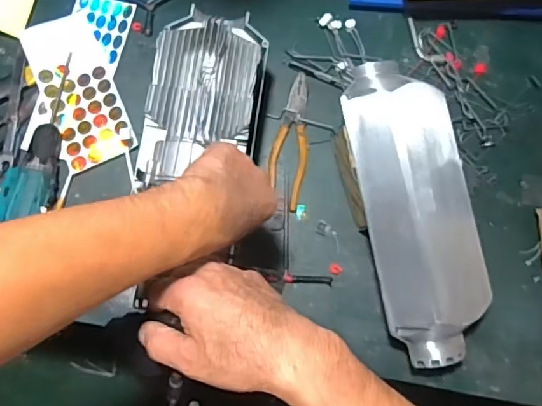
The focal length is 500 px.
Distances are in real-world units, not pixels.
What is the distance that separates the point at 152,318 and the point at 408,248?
31.8 centimetres

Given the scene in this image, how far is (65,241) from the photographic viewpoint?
295 mm

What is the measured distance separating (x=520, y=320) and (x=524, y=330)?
13 mm

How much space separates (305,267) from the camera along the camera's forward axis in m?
0.72

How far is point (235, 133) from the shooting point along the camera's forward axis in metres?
0.56

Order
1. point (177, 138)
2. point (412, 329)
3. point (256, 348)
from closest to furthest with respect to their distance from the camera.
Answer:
point (256, 348) → point (177, 138) → point (412, 329)

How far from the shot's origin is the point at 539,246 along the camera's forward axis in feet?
2.41

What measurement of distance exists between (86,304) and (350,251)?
47.5cm

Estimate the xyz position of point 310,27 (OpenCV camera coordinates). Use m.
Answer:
(0.059, -0.273, 0.754)

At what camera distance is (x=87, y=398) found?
4.387ft

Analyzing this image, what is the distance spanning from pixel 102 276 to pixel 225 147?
7.17 inches

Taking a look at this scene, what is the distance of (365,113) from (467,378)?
14.91 inches

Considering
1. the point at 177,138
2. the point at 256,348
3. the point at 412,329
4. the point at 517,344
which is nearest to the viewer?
the point at 256,348

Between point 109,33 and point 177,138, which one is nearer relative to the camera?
point 177,138

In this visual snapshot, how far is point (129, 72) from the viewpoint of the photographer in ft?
2.40

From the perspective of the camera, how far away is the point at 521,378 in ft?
2.34

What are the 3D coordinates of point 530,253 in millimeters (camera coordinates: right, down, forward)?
(359, 67, 739)

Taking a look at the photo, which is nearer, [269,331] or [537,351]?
[269,331]

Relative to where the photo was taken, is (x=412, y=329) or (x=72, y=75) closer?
(x=412, y=329)

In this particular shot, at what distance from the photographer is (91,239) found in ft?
1.00

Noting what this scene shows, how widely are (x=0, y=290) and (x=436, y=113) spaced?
0.55 m

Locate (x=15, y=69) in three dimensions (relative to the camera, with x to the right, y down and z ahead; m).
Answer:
(-0.380, -0.198, 0.705)

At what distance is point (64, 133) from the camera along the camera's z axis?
70.3 centimetres
